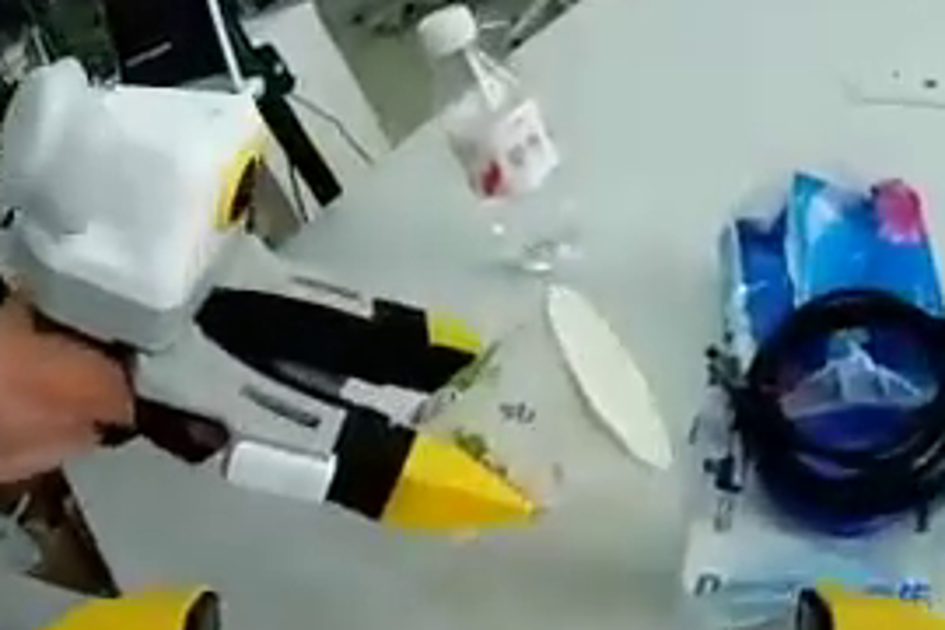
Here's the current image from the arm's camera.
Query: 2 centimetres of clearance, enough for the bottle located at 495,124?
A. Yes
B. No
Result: B
